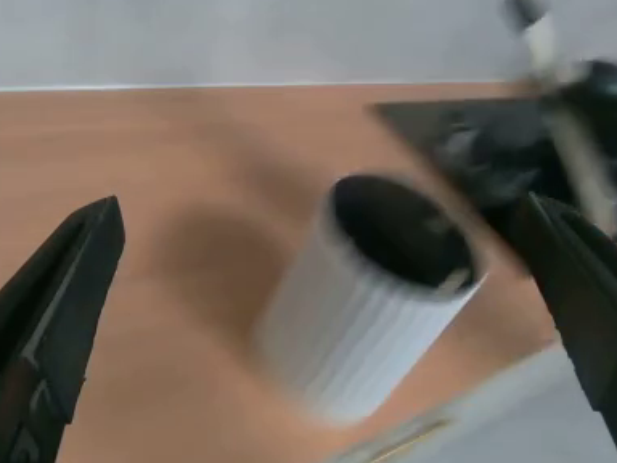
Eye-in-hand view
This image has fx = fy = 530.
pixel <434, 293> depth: 39.3 centimeters
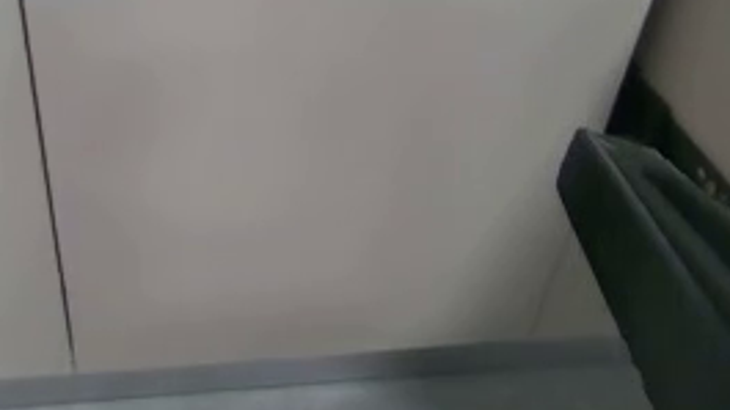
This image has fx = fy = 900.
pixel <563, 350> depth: 99.9 centimeters
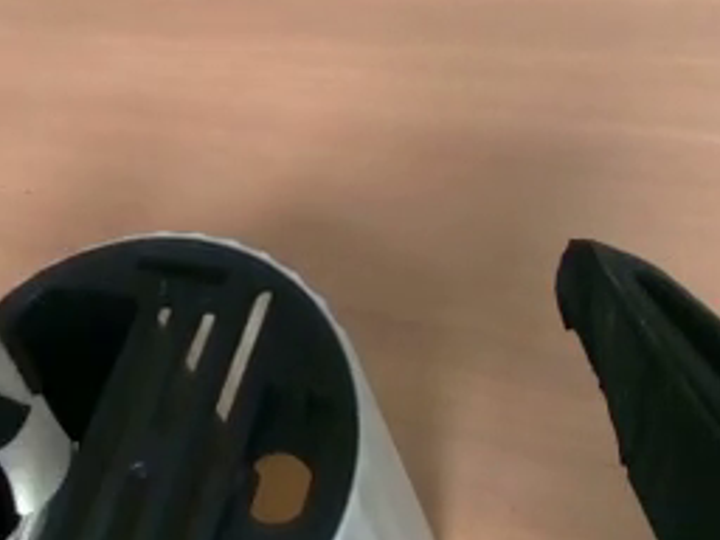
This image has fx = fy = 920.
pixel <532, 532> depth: 44.1 centimeters
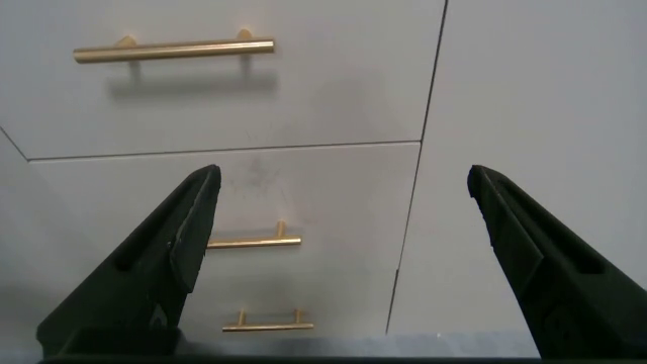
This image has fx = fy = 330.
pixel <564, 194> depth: 43.0 centimeters
